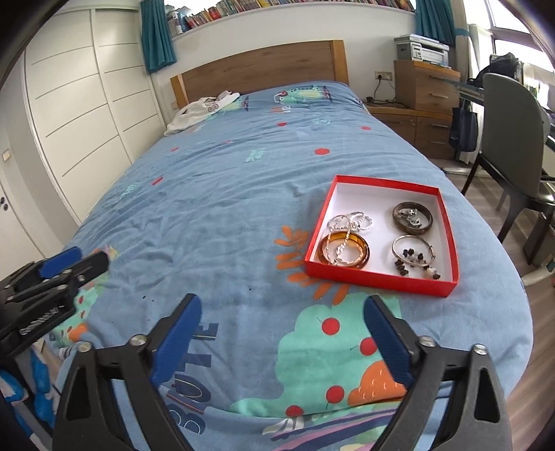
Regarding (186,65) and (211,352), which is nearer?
(211,352)

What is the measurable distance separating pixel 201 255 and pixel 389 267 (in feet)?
0.969

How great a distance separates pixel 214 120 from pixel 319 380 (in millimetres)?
1433

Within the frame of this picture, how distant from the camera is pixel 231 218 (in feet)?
1.299

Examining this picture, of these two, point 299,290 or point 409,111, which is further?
point 409,111

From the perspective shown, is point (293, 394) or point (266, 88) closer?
point (293, 394)

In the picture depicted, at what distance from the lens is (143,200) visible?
549 millimetres

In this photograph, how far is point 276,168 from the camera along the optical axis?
0.516 meters

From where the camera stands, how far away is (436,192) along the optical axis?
307 millimetres

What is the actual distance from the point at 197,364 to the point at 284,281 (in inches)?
6.40

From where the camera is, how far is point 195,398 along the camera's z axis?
0.635ft

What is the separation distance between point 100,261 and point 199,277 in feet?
0.621

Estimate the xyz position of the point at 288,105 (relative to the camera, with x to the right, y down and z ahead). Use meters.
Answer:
(0.036, -0.805, 1.143)

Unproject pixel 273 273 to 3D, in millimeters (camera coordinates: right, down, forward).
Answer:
(-12, 51, 295)

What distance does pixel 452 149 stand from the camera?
1.319 metres

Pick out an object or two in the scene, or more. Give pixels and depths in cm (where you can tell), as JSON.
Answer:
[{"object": "blue bedspread", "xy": [225, 207], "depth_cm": 42.4}, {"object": "wooden dresser", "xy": [426, 86], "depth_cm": 103.0}, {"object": "printer", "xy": [421, 50]}, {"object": "grey chair", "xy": [510, 138]}, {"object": "silver bangle", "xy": [412, 250]}, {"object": "white garment", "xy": [201, 111], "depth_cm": 128.0}]

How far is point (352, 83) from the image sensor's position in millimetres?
1431

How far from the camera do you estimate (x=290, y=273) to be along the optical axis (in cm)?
29.0
